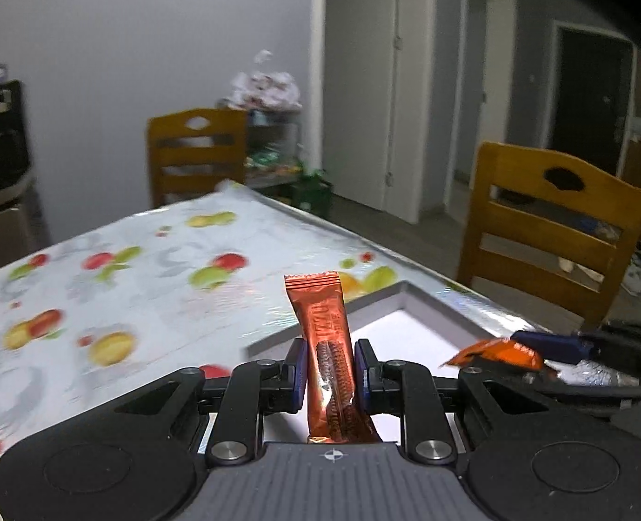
**Which one is farther, camera-wise: the upright cookie bar at 325,345 or the spot at 494,76? Answer in a sentence.**
Of the upright cookie bar at 325,345 and the spot at 494,76, the more remote from the camera is the spot at 494,76.

**Estimate how far from the lens the table at 92,281 is. Report lengths in m. No need to be exact. Answer in a sentence.**
Along the camera's viewing axis, the table at 92,281 is 0.4 meters out.

**Looking from the camera, how much further away is the spot at 408,210 than the spot at 279,143? Report lengths in m. No need to be exact. Answer in a sentence.**
Along the viewing axis, the spot at 408,210 lies beyond the spot at 279,143 by 1.1 meters.

**Is it the case that the spot at 519,13 is closer to the camera than the spot at 612,151? Return a boolean.**
true

**Can you tell how far the spot at 620,147 is from the camera? Report lengths in m. No need to be exact. Answer in a sentence.**
The camera is separated from the spot at 620,147 by 2.5 meters.

**how far between the upright cookie bar at 325,345 and the table at 92,281
Report lengths in m. No need to be exact. Answer in a sentence.**
Going straight from the upright cookie bar at 325,345 to the table at 92,281 covers 0.4 meters.

